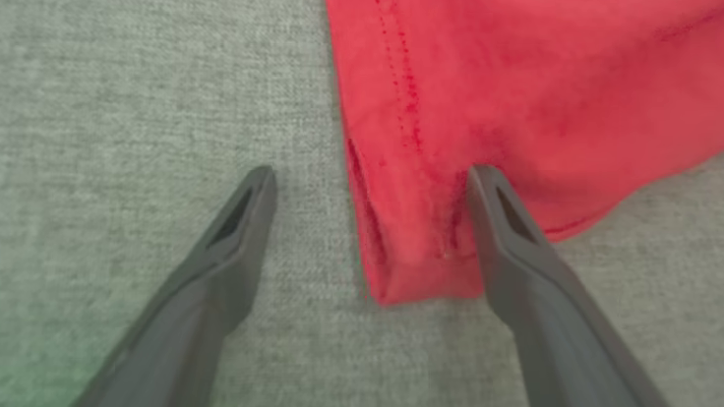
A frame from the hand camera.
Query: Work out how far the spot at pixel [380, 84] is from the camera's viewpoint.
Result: 11.0 cm
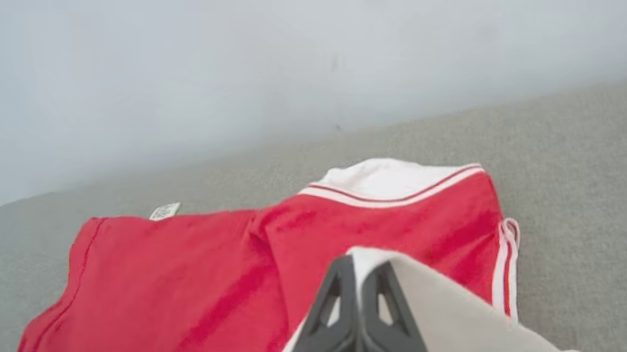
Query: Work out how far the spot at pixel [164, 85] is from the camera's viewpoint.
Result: 63.4 cm
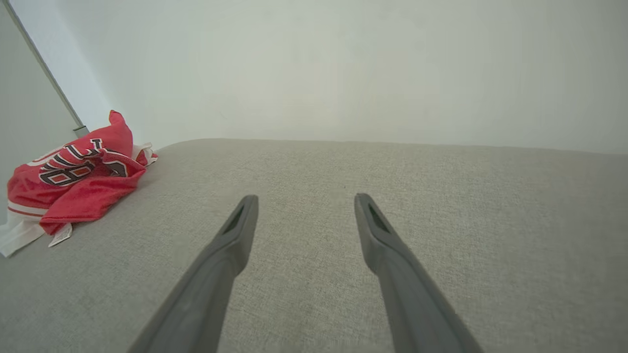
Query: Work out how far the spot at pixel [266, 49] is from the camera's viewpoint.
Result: 53.6 cm
